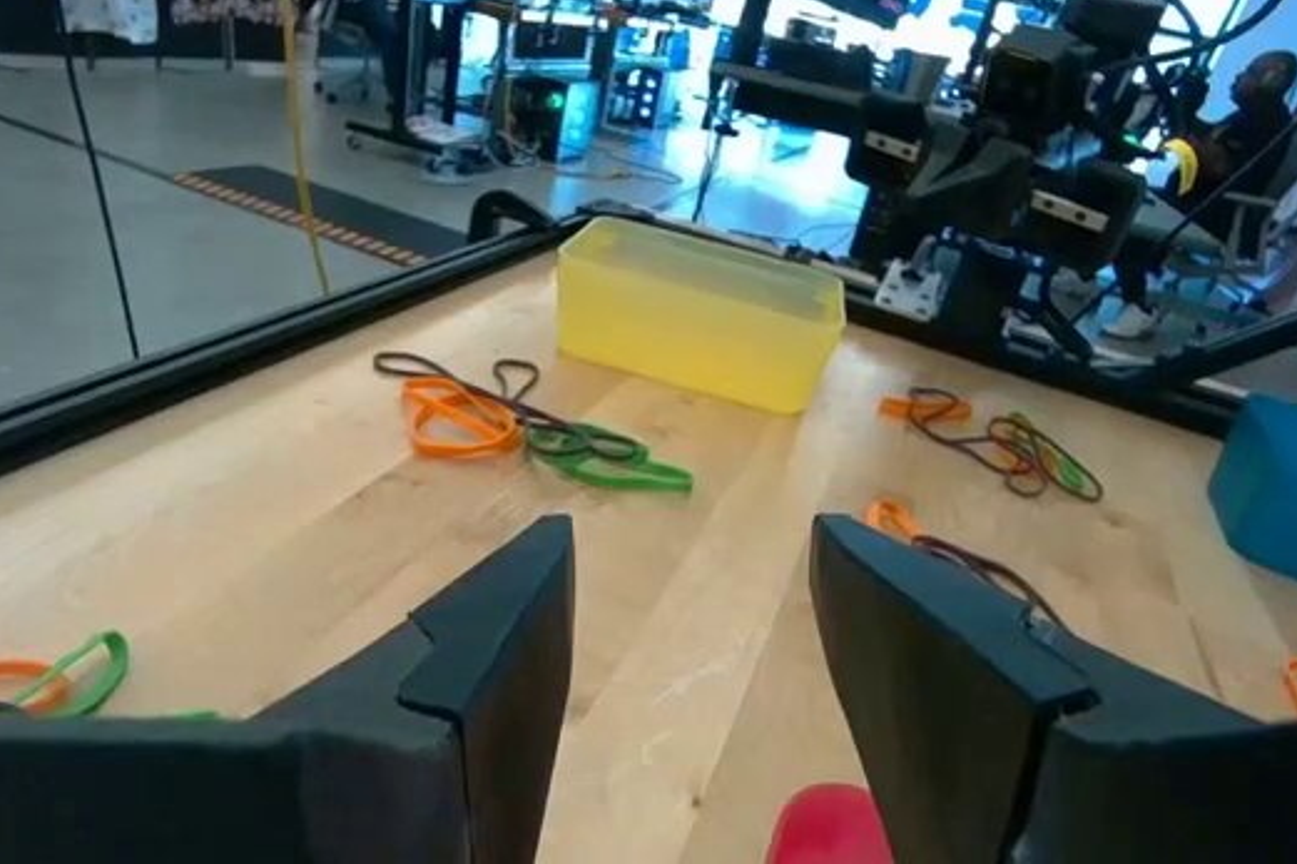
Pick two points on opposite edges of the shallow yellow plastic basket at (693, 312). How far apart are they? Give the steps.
True size ≈ 17.7 cm
Opposite edges: (558, 276), (832, 350)
Apparent size = √((832 − 558)² + (350 − 276)²) = 284 px
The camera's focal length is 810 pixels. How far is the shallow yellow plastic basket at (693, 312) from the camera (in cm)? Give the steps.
Distance = focal length × true size / apparent size = 810 × 17.7 / 284 = 50.5 cm
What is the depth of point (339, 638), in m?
0.29
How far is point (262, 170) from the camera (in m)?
3.63
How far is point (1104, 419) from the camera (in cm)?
61.9
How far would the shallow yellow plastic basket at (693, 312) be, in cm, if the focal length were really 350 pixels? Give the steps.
Distance = focal length × true size / apparent size = 350 × 17.7 / 284 = 21.8 cm
